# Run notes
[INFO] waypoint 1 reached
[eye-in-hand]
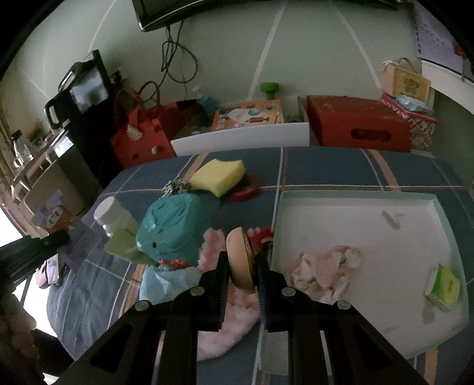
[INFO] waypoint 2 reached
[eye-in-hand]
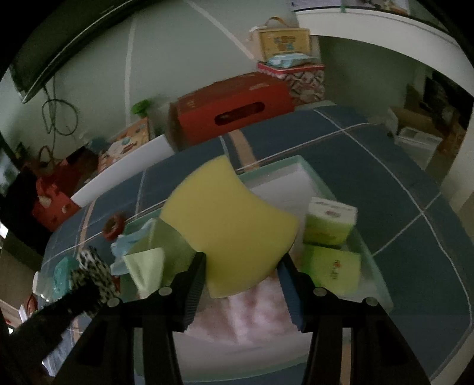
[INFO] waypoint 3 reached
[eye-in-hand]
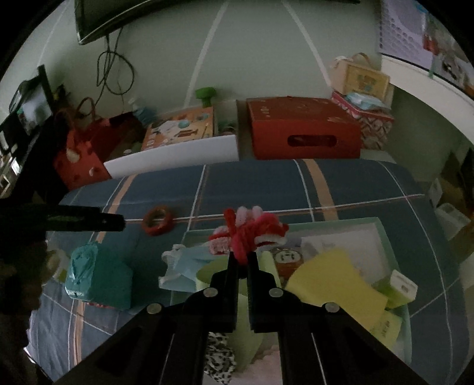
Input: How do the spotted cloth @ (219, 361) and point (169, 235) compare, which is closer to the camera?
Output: The nearer one is the spotted cloth @ (219, 361).
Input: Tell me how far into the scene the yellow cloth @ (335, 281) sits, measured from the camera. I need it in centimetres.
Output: The camera is 14.7cm from the yellow cloth @ (335, 281).
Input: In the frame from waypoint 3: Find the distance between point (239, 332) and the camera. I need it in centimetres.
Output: 15.1cm, roughly.
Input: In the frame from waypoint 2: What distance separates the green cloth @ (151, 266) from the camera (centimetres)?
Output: Roughly 15.8cm from the viewpoint.
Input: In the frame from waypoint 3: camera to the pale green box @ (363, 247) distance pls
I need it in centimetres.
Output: Close to 22.3cm.
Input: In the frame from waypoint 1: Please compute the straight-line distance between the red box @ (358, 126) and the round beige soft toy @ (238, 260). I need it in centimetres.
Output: Best guess: 52.0cm.
